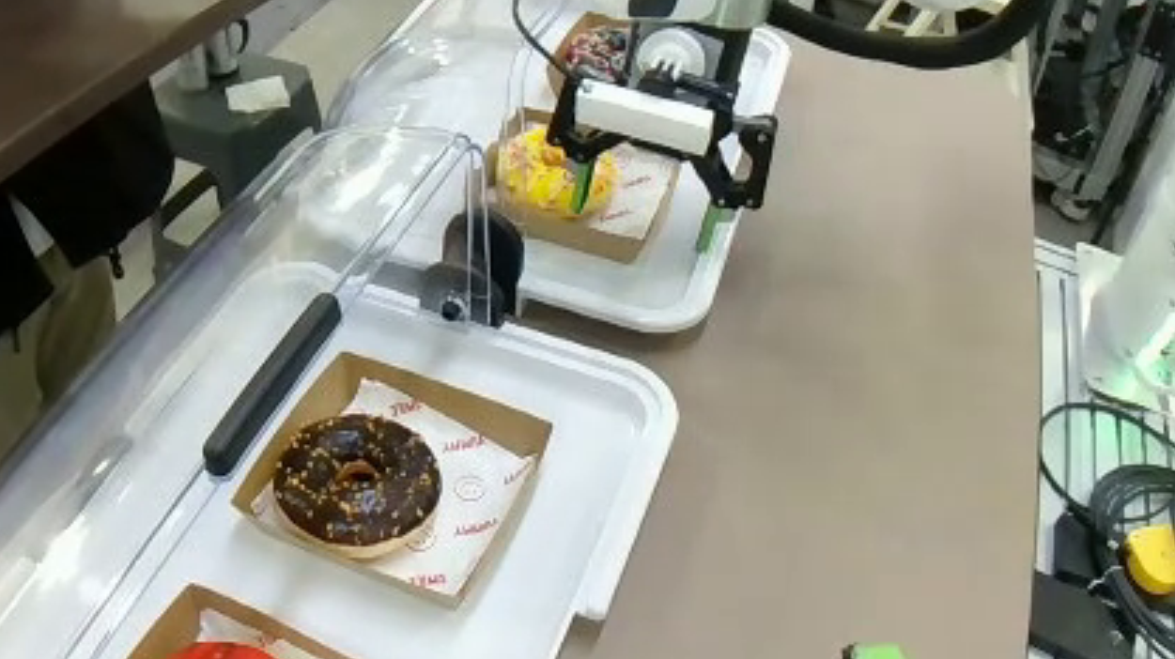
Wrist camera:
More than 12 cm wide: is that true of the chocolate donut at pixel (353, 477)? Reply YES or NO. -> NO
